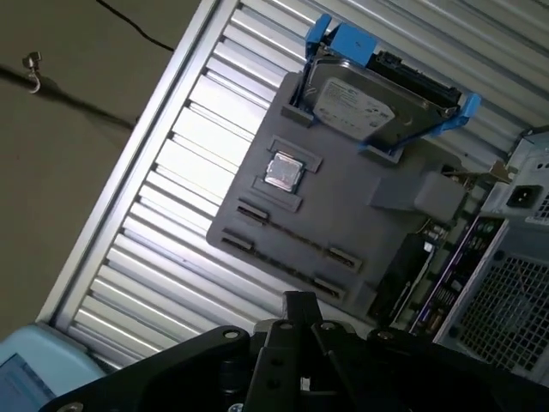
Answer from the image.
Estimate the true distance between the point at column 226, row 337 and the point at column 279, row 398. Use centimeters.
Roughly 3.8 cm.
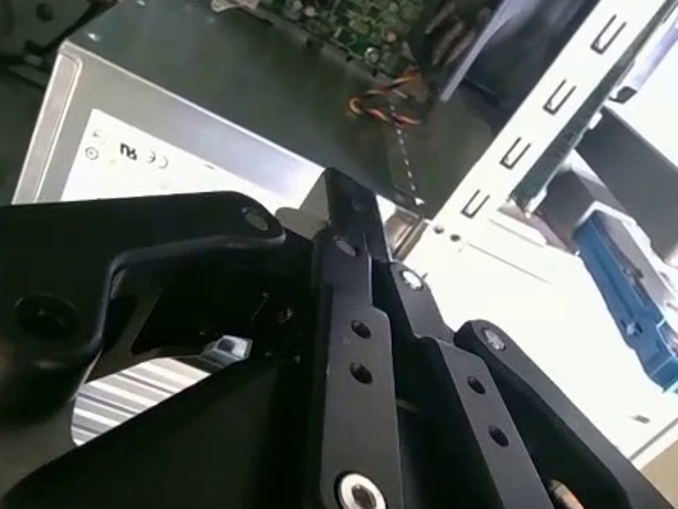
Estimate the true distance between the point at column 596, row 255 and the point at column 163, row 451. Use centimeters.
Roughly 32.9 cm.
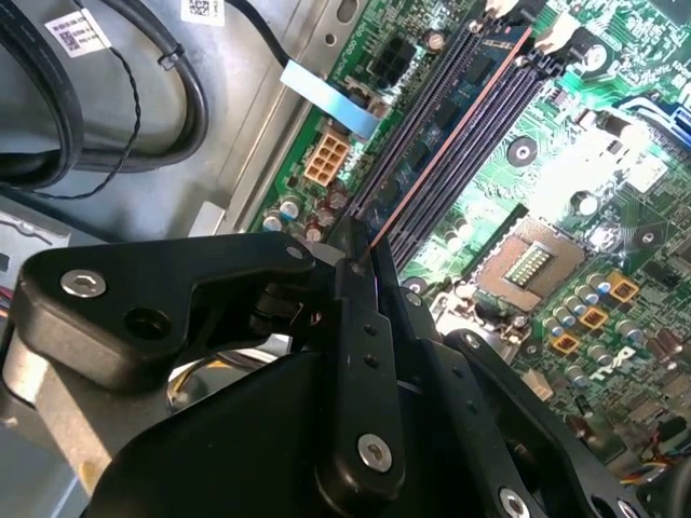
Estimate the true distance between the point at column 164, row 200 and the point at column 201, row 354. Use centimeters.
Roughly 11.7 cm.
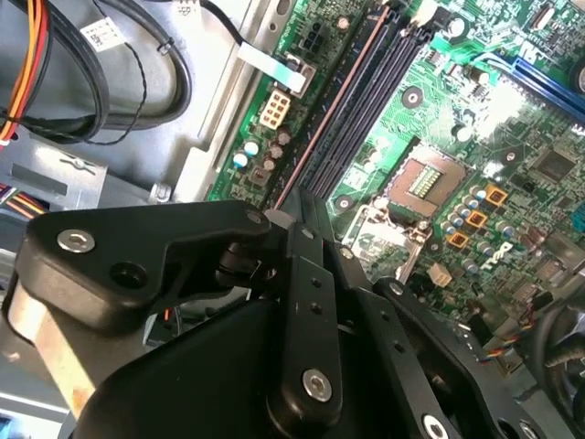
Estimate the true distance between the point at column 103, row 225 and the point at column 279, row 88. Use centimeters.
Roughly 13.7 cm.
